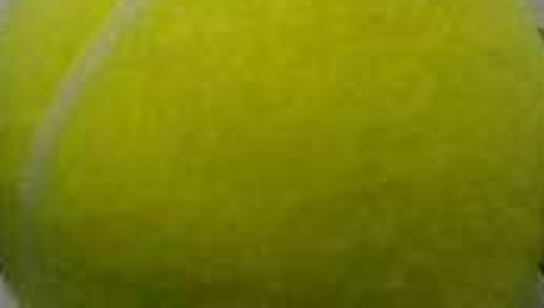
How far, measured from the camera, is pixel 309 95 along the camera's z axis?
0.064 metres

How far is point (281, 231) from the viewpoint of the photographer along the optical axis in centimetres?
6.6

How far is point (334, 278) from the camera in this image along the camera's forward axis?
68 mm

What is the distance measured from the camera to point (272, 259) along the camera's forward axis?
0.218ft

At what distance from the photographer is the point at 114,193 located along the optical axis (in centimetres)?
6.5

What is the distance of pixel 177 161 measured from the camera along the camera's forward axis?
64 millimetres

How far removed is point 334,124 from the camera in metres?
0.065

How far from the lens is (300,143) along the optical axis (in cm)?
6.4

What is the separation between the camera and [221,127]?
0.064 meters
